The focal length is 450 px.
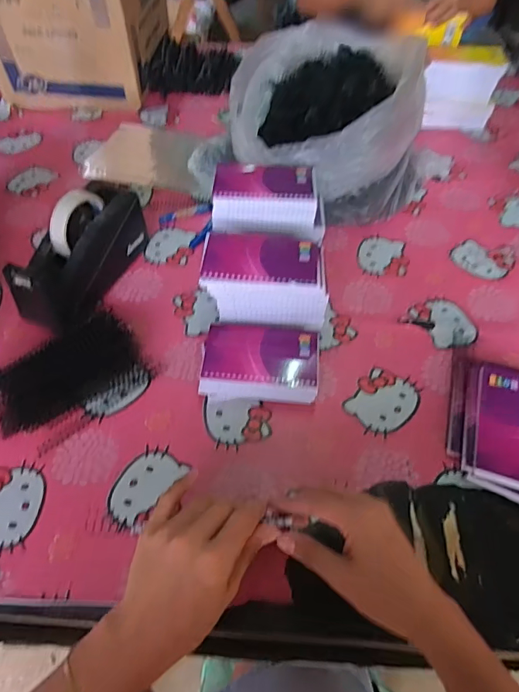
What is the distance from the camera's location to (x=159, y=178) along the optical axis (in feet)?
3.159

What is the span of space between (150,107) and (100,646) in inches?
37.41

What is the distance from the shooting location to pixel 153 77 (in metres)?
1.000

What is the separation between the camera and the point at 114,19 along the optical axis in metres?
0.815

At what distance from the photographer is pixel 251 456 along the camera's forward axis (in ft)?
1.603

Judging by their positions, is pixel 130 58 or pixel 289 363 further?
pixel 130 58

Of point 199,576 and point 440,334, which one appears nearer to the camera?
point 199,576

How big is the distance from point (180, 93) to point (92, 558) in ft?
3.040

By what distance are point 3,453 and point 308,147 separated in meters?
0.539

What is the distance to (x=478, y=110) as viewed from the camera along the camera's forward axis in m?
0.861

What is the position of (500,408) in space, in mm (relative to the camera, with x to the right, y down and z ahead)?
(263, 69, 491)

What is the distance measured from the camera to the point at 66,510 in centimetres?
45.1

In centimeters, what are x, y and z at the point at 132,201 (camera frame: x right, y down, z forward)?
(-17.5, -19.8, 61.7)

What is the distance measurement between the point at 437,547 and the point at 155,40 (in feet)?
3.636

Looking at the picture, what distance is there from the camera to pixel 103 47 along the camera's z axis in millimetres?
848

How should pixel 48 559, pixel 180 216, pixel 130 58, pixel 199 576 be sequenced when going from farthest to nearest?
1. pixel 130 58
2. pixel 180 216
3. pixel 48 559
4. pixel 199 576

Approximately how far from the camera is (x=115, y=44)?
843 mm

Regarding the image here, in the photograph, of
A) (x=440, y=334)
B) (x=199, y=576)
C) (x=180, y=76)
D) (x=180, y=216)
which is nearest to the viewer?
(x=199, y=576)

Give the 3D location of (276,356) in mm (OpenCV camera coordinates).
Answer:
(19, 13, 520)

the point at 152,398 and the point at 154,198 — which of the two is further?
the point at 154,198

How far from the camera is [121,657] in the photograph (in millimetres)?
302

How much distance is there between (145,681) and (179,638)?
0.031 meters

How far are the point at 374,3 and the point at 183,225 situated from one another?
0.722 meters
